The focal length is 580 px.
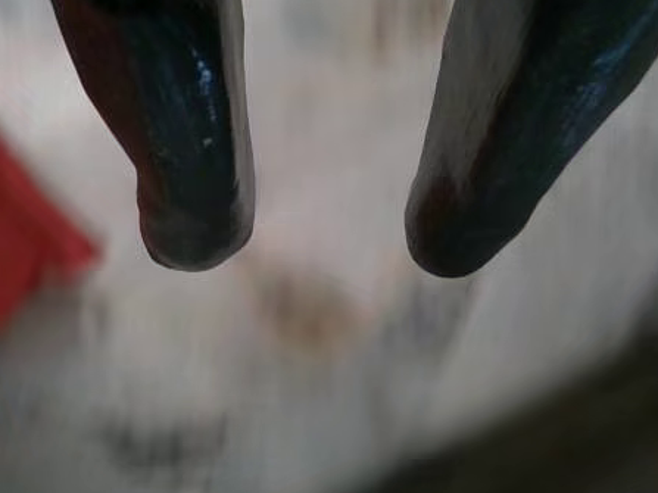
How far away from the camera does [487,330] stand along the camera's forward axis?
2.828 feet

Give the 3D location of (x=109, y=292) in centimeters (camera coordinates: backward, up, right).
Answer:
(-72.6, -6.0, -28.4)

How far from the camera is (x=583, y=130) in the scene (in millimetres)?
64

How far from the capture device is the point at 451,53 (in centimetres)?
8.8

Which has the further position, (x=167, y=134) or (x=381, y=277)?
(x=381, y=277)

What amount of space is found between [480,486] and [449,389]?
0.143 metres

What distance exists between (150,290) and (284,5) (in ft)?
1.255

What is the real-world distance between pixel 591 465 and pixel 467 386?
0.622ft

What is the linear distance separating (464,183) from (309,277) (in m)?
0.696

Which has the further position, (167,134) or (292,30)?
(292,30)

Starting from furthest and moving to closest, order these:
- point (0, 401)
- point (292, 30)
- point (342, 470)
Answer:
point (342, 470)
point (0, 401)
point (292, 30)

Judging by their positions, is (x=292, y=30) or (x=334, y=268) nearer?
(x=292, y=30)

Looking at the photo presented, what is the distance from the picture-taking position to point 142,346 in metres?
0.762

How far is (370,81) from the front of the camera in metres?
0.679

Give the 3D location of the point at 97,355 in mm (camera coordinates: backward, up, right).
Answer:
(-755, -148, -312)

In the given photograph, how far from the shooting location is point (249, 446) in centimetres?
84.9

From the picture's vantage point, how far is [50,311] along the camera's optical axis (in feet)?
2.360

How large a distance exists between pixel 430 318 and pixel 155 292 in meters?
0.383

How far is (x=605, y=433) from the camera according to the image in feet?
2.646

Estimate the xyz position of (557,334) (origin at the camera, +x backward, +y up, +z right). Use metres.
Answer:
(-0.894, -0.133, 0.339)

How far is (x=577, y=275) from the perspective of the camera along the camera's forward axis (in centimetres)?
86.2

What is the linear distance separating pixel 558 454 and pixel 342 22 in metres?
0.627

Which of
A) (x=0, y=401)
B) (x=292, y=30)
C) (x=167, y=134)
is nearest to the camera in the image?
(x=167, y=134)
